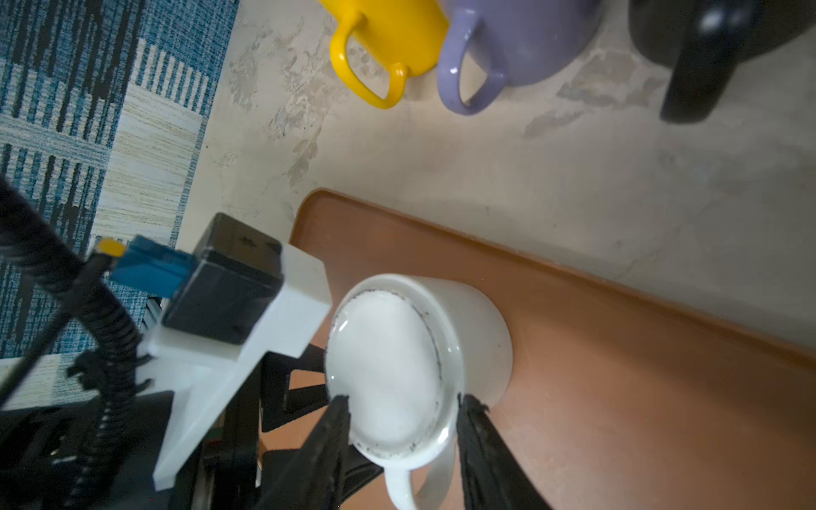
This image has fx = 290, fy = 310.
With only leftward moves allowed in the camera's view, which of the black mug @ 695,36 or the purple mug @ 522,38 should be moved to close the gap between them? the black mug
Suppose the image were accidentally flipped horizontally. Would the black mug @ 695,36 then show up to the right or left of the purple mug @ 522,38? left
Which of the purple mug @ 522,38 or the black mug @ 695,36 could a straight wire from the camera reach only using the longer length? the purple mug
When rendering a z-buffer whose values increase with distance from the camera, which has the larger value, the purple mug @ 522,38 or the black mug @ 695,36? the purple mug
